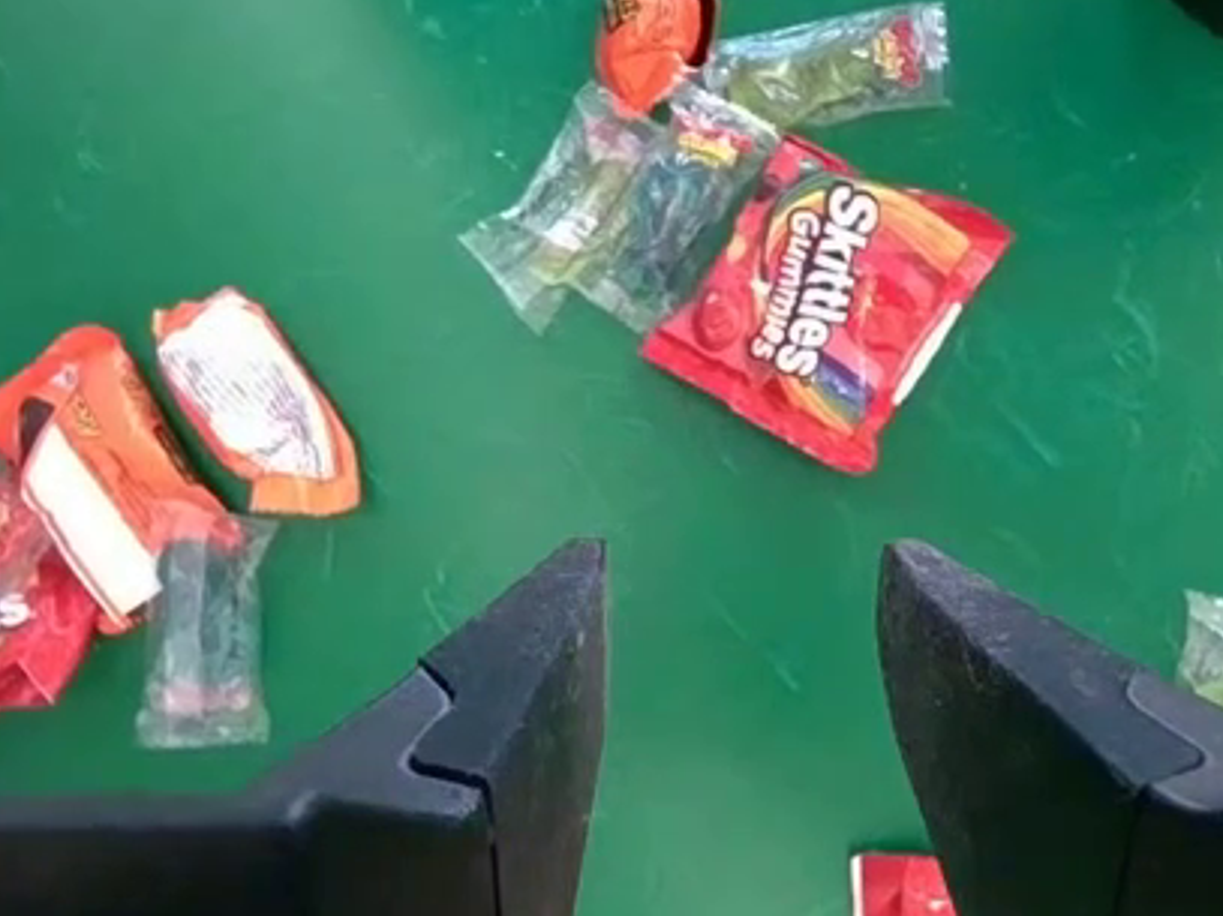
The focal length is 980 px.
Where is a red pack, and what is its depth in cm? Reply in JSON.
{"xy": [803, 340], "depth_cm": 28.5}
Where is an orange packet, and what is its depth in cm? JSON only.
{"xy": [262, 415], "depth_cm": 29.3}
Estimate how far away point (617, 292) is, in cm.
30.7
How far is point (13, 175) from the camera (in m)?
0.327
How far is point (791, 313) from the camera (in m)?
0.288
